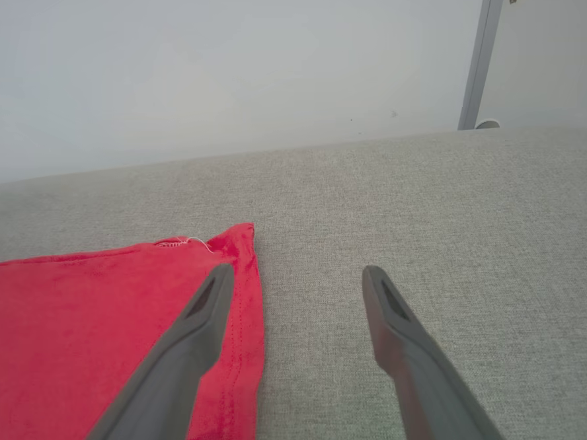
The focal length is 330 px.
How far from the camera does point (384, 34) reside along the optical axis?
431 mm

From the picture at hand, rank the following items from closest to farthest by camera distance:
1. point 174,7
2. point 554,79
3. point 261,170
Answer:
point 261,170, point 174,7, point 554,79

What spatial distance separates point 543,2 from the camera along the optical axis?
1.520 ft

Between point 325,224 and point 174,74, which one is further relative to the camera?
point 174,74

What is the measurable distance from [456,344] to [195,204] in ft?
0.732

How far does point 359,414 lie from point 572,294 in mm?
141

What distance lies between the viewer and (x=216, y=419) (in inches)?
6.05

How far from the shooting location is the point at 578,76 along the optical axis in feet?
1.735

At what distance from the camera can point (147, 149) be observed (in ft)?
1.777

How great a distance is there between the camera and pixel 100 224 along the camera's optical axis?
0.285 m

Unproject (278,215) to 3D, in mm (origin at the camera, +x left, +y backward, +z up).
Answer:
(12, -262, 4)

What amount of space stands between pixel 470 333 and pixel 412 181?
0.140 m

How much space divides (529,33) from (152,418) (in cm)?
66.3

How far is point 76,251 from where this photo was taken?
262 millimetres

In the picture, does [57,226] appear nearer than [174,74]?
Yes

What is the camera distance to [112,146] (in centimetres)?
53.8

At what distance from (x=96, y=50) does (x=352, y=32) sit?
348 millimetres

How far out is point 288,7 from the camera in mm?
410

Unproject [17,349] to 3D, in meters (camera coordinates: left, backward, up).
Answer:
(0.170, -0.196, -0.080)

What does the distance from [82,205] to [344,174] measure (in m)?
0.256

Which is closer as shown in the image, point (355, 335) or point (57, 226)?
point (355, 335)

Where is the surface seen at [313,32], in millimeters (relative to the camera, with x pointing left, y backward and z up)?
(-27, -429, 248)

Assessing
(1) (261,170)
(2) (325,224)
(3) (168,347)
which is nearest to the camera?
(3) (168,347)
